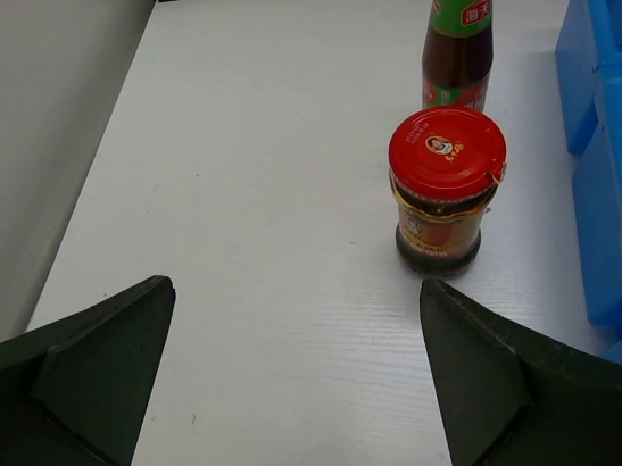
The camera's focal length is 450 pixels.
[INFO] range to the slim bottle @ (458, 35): 30.6 cm
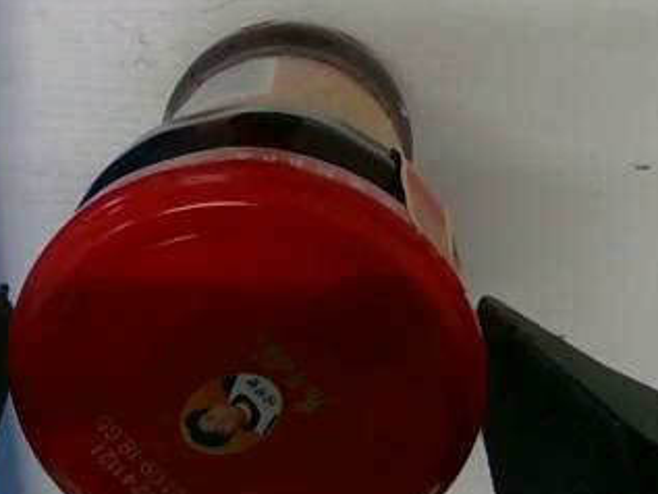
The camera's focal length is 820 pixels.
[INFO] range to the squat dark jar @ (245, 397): 10.9 cm
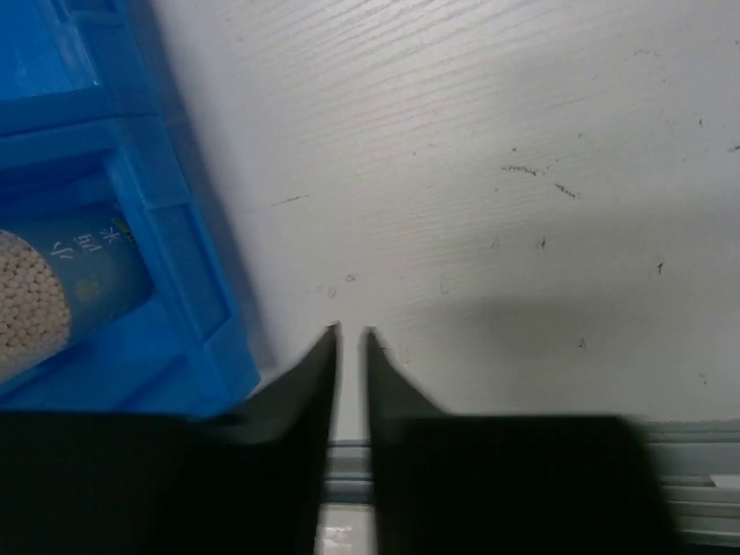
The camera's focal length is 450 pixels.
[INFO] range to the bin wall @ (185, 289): 22.3 cm
